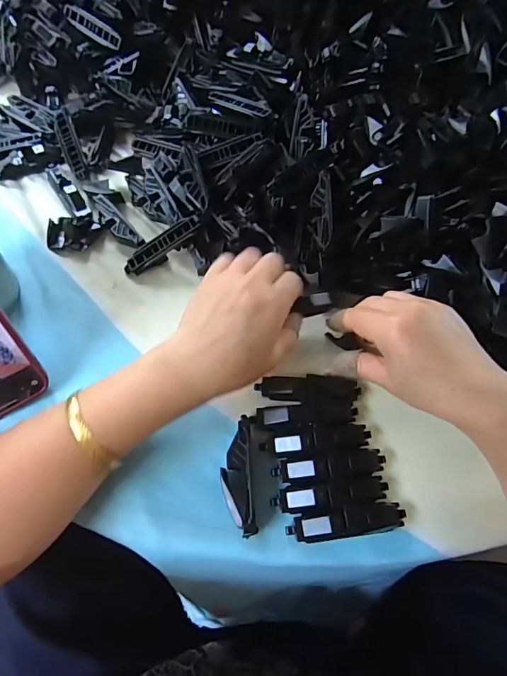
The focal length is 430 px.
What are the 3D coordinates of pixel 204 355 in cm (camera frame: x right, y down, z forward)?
(-3.2, 1.1, 28.2)

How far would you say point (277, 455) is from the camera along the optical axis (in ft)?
1.037

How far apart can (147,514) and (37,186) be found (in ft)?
1.126

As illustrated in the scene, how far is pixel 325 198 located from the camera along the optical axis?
1.240ft

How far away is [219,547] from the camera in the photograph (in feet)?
0.950

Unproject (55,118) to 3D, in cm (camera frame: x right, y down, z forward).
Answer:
(-21.2, -23.5, 46.4)

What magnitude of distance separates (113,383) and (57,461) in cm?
5.6

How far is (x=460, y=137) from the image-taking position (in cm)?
38.6

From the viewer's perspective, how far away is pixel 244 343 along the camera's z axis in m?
0.284

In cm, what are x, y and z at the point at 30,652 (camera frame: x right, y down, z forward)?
(-17.3, 24.5, 33.7)

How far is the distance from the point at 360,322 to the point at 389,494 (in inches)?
4.88

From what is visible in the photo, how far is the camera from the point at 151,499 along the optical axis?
0.296 m

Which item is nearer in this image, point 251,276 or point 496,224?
point 251,276

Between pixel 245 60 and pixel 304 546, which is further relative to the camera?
pixel 245 60

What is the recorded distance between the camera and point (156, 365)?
0.282 m

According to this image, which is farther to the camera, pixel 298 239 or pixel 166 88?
pixel 166 88

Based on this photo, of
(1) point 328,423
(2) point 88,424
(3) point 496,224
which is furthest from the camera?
(3) point 496,224

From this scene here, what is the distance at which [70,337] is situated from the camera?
14.09 inches

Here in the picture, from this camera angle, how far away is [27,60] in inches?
19.42

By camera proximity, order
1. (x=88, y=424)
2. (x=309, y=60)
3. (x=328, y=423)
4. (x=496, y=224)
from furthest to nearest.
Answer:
(x=309, y=60)
(x=496, y=224)
(x=328, y=423)
(x=88, y=424)

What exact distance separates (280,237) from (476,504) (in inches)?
10.75

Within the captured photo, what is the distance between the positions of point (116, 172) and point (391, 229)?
281 millimetres

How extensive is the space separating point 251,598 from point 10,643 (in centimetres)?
18.7
